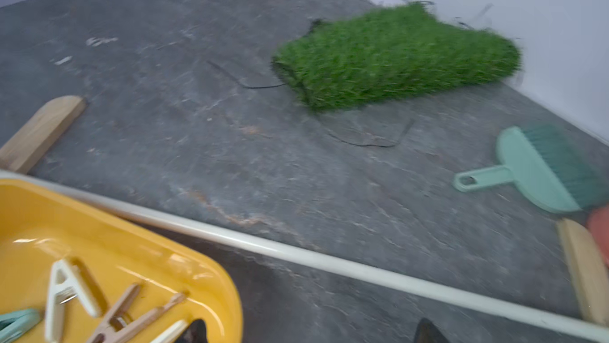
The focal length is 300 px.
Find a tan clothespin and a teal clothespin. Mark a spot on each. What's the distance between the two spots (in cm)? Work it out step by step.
Tan clothespin: pixel (113, 332), depth ≈ 22.9 cm
Teal clothespin: pixel (0, 330), depth ≈ 22.3 cm
Difference in the image plane ≈ 8.1 cm
Depth difference = 22.9 − 22.3 = 0.6 cm
Distance = √(difference in the image plane² + depth difference²) = √(8.1² + 0.6²) = 8.1 cm
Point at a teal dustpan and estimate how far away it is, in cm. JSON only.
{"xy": [548, 171], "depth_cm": 37.5}
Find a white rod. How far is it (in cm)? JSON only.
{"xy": [226, 237], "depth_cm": 27.6}
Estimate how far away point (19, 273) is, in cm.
25.1
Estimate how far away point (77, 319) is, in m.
0.239
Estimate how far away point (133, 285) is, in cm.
24.9
